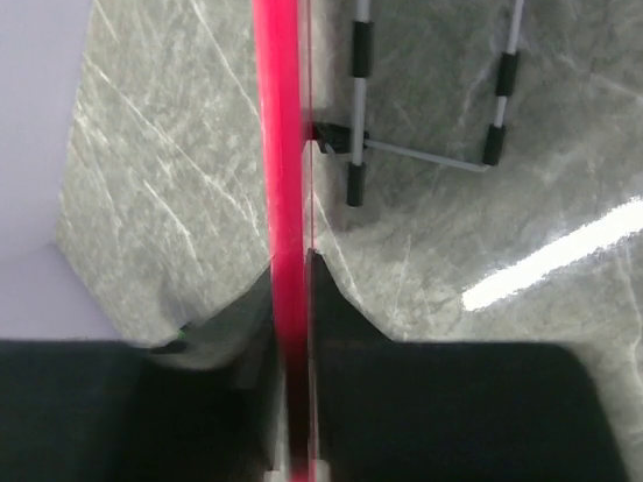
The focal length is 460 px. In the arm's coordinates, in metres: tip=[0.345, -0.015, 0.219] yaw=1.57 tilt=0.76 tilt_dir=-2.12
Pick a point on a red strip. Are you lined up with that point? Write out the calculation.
Red strip: at (280, 104)
Going straight down, the gripper lands at: (516, 112)
Error right in the picture ≈ 0.035 m (measured parallel to the ground, though from here the point appears left of the landing spot)
Error up in the picture ≈ 0.068 m
Picture right, in the arm's axes = (cos(yaw), sin(yaw)) = (cos(1.57), sin(1.57)) = (0.001, 1.000)
Picture up, in the arm's axes = (-sin(yaw), cos(yaw)) = (-1.000, 0.001)
Move = error right × picture right + error up × picture up = 0.035 × (0.001, 1.000) + 0.068 × (-1.000, 0.001) = (-0.068, 0.035) m
New position = tip + move = (0.345, -0.015) + (-0.068, 0.035) = (0.277, 0.020) m
Length of the move = √((-0.068)² + 0.035²) = 0.076 m
Lined up (within 0.02 m)? 0.076 ≥ 0.02, so no
